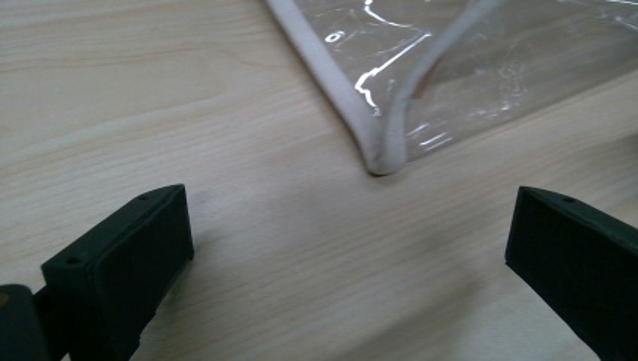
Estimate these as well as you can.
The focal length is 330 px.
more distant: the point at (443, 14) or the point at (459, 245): the point at (443, 14)
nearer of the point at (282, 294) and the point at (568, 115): the point at (282, 294)
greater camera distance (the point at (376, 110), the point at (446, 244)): the point at (376, 110)
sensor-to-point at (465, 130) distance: 131 millimetres
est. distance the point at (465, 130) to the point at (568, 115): 51 millimetres
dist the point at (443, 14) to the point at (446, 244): 121 millimetres
